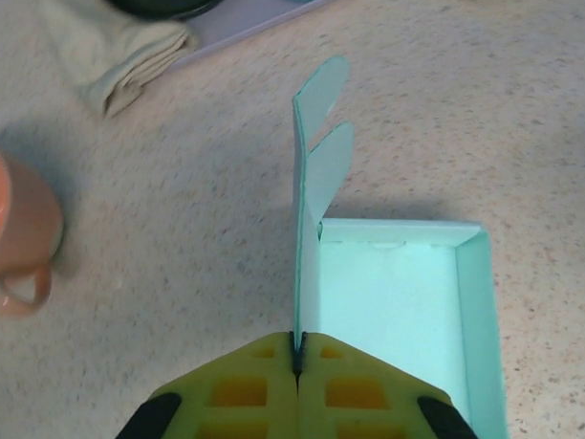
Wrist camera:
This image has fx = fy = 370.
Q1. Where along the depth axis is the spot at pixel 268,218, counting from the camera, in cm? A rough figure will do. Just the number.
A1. 30

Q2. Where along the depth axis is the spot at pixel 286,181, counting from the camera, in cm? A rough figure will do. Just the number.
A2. 31

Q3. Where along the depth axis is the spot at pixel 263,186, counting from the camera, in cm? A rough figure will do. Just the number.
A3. 31

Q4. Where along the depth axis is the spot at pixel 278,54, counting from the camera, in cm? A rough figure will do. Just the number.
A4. 34

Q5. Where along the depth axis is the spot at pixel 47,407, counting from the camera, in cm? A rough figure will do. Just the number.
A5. 29

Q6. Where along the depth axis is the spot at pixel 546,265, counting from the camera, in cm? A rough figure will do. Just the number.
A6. 26

